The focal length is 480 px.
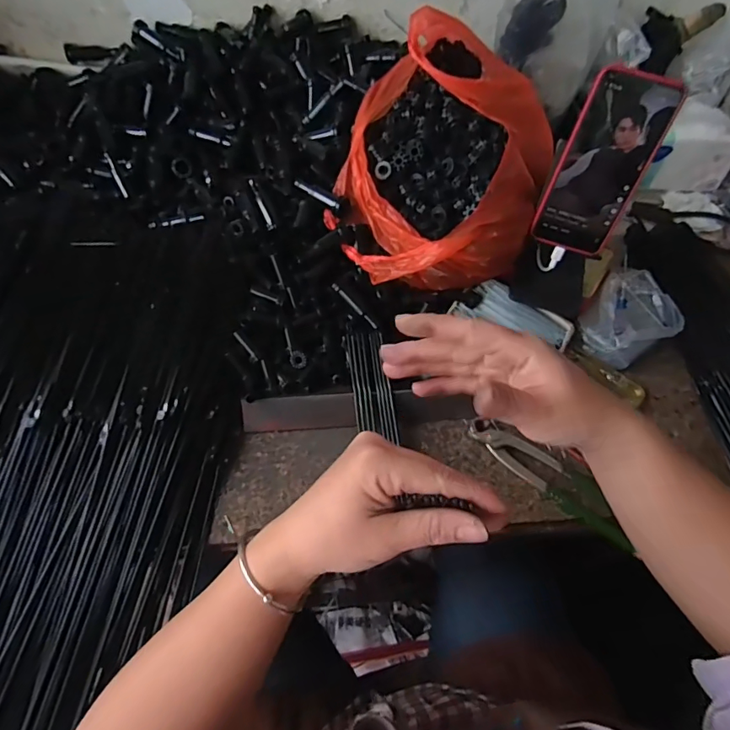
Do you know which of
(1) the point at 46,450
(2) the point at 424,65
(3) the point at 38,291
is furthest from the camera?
(2) the point at 424,65

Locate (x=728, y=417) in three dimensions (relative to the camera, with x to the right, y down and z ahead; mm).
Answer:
(393, 57, 520)

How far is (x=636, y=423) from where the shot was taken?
28.0 cm

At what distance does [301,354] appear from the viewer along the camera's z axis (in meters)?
0.51

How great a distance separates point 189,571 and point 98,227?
37.0 centimetres

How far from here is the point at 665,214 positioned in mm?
667

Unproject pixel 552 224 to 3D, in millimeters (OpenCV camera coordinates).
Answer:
(197, -147, 505)

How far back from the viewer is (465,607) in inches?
23.36

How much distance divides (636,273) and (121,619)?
64.0 cm

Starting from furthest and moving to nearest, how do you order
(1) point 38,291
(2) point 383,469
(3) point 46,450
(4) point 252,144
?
1. (4) point 252,144
2. (1) point 38,291
3. (3) point 46,450
4. (2) point 383,469

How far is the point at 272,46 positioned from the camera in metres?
0.62

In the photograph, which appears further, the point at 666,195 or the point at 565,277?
the point at 666,195

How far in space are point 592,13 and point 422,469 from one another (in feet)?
2.11

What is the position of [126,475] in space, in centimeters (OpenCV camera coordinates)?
(-21.1, 9.8, 42.7)

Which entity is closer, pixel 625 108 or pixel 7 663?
pixel 7 663

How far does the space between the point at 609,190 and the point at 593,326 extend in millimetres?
148

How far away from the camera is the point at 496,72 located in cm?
54.4

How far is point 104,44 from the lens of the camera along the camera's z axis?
2.204ft

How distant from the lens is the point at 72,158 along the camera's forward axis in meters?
0.59

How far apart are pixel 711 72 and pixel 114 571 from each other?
0.89m

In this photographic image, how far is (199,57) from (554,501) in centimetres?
69.9

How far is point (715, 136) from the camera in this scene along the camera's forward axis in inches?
24.21
